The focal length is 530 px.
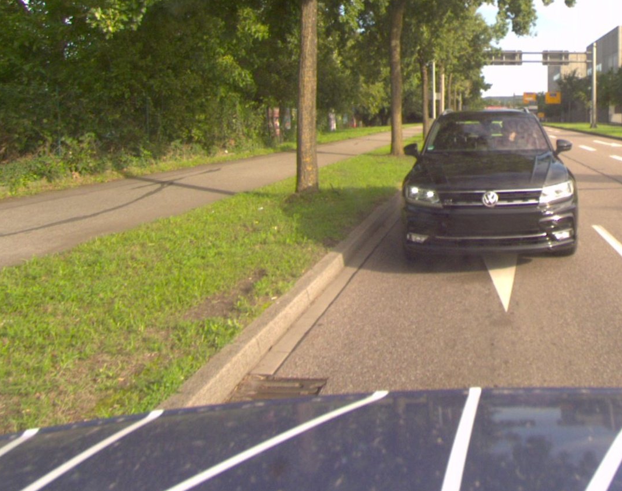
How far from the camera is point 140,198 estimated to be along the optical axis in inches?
441

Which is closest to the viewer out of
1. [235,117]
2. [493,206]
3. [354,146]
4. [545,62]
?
[493,206]

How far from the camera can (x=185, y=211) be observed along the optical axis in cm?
987

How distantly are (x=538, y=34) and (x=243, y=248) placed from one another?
1216 centimetres

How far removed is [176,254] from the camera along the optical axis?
23.1ft

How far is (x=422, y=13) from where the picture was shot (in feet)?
61.7

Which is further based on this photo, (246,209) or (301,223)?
(246,209)

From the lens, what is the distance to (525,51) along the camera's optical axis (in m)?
38.0

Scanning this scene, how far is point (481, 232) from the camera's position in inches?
193

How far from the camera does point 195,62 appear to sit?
1537 cm

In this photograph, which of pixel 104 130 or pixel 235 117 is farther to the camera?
pixel 235 117

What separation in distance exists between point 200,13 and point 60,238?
18.2ft

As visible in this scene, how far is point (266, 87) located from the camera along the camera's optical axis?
25.1m

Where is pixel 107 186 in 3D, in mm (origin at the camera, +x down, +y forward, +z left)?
(-1331, 12554, 3884)

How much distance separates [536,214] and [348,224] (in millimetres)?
3487

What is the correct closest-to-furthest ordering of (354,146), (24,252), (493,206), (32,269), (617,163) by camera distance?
(493,206), (32,269), (24,252), (617,163), (354,146)

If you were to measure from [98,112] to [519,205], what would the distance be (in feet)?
35.1

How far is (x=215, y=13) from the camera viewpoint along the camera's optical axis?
1170 cm

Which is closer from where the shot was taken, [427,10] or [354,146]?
[427,10]

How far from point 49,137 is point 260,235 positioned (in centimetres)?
572

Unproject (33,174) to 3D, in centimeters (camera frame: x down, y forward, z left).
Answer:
(-141, 1132, 465)

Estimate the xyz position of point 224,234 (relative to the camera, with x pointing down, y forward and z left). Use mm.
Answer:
(-192, 7888, 1040)

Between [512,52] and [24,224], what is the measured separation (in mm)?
37990
